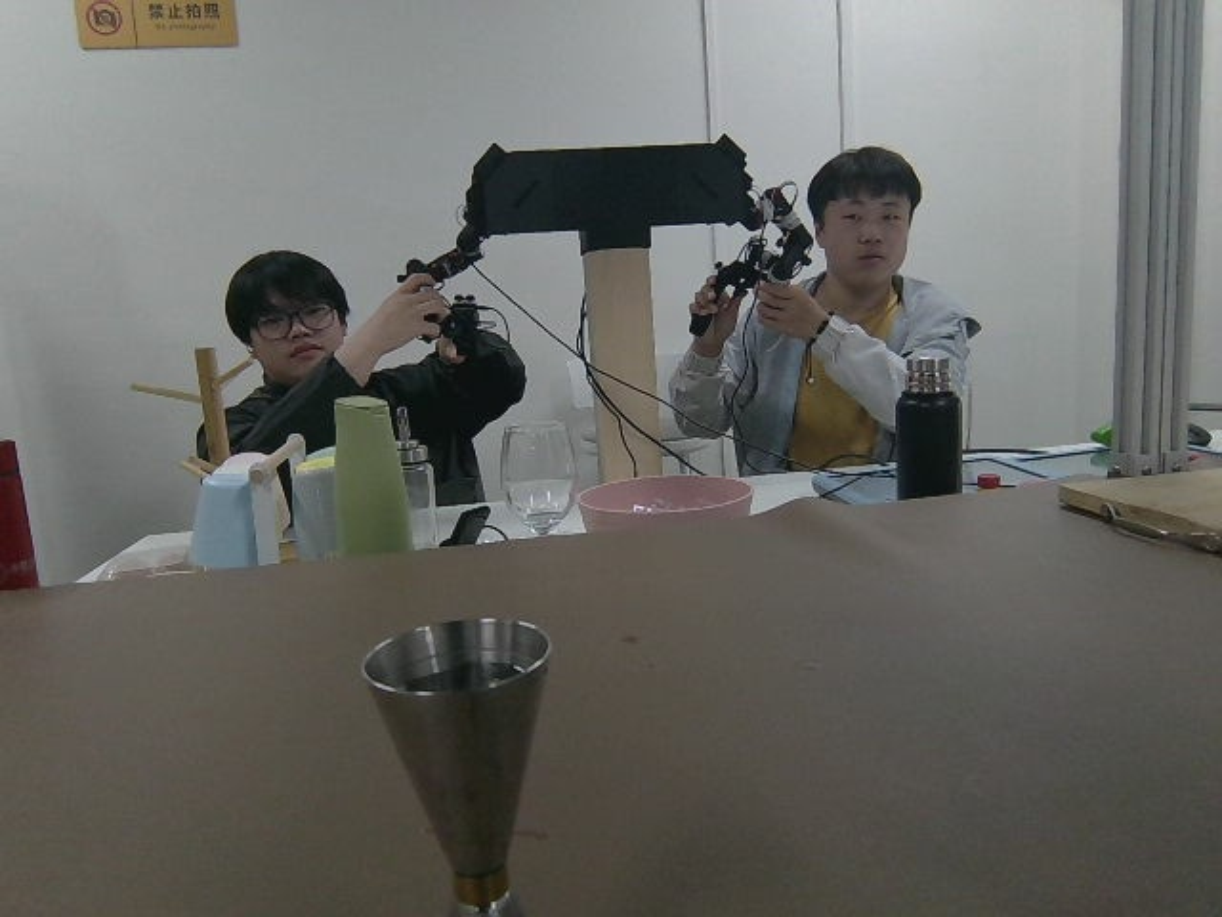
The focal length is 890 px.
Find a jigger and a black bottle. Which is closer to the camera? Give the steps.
Jigger: pixel (417, 673), depth ~ 23.4 cm
Black bottle: pixel (927, 409), depth ~ 98.1 cm
Comparison: 23.4 < 98.1
Closer: jigger
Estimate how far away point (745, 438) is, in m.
1.87
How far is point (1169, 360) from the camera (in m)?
0.84
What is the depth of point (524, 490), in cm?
85.7
